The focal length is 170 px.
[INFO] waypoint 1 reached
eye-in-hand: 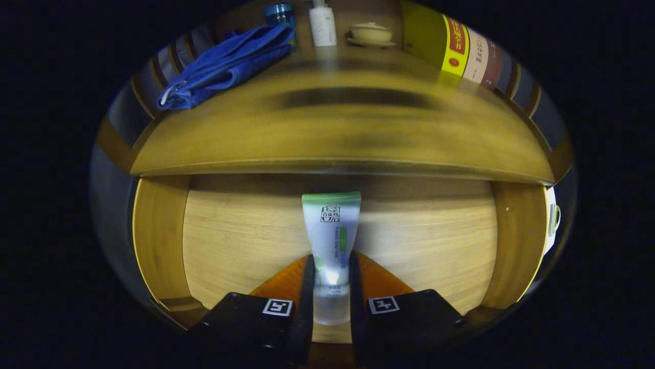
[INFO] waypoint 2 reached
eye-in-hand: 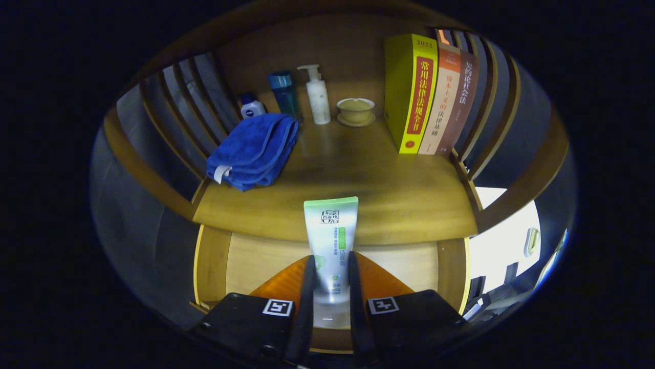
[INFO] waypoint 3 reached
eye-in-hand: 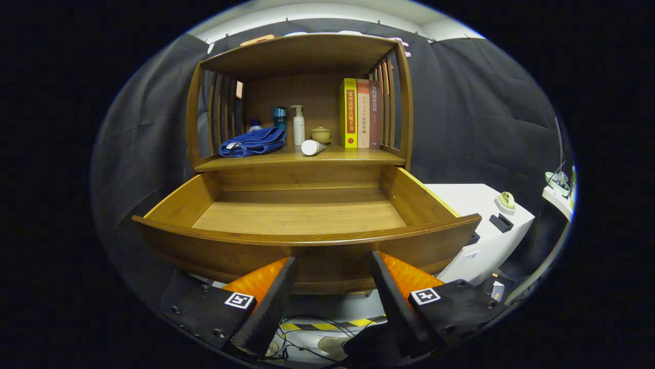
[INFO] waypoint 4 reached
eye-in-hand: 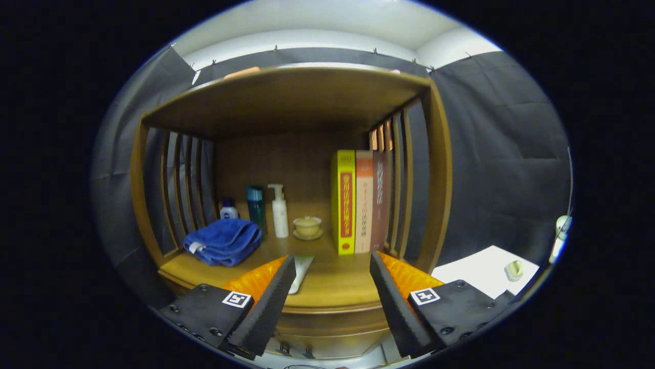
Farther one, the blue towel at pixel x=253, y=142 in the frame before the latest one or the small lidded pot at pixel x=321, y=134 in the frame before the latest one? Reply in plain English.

The small lidded pot, I'd say.

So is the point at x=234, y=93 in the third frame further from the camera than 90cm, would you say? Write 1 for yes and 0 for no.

0

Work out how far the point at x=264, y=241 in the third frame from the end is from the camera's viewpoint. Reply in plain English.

It's 36.3cm away.

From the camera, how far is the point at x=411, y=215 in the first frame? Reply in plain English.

Around 17.4cm.

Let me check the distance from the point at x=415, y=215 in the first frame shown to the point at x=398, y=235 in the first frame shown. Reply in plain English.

About 3.4cm, straight-line.

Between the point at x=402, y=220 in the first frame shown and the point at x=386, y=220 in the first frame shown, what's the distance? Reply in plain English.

They're about 1.9cm apart.

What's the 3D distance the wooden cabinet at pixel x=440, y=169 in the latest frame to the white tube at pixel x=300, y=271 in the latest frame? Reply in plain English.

roughly 31.4cm

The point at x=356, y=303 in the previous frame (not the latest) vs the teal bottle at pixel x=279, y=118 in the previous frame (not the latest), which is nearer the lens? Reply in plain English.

The teal bottle at pixel x=279, y=118 in the previous frame (not the latest) is closer to the camera.

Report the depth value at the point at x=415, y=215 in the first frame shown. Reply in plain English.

The camera is 17.4cm from the point at x=415, y=215 in the first frame shown.

